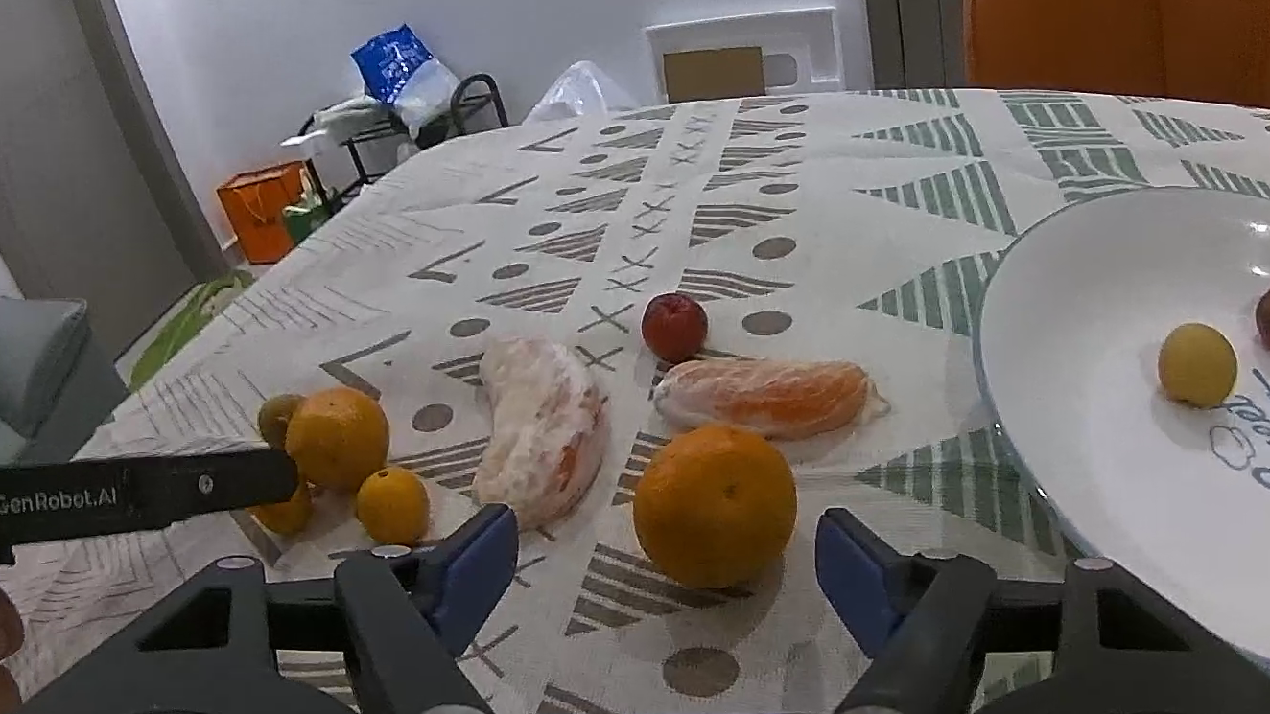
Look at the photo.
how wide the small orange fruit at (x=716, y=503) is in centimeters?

Probably around 4.2 centimetres.

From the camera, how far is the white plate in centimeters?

Around 14.6 centimetres.

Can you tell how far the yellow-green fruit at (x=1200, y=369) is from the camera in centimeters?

It's roughly 17.4 centimetres from the lens.

